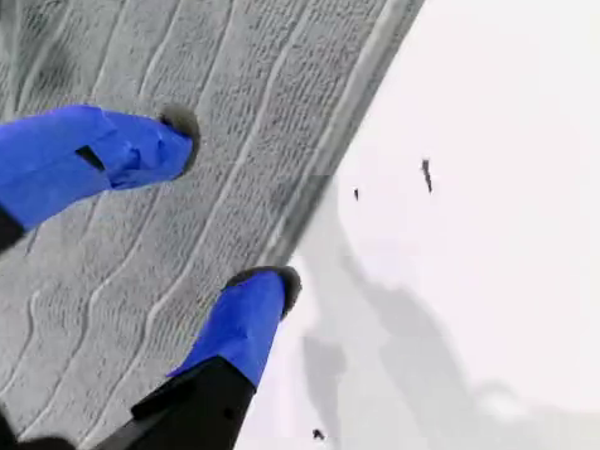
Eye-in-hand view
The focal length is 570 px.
- the point at <527, 419> depth (from camera): 0.140 meters
- the point at <380, 159> depth (from camera): 0.158 meters
- the point at <454, 165> depth (from camera): 0.148 meters
- the point at <269, 388> depth (from camera): 0.183 meters
- the point at <432, 315> depth (from camera): 0.152 meters
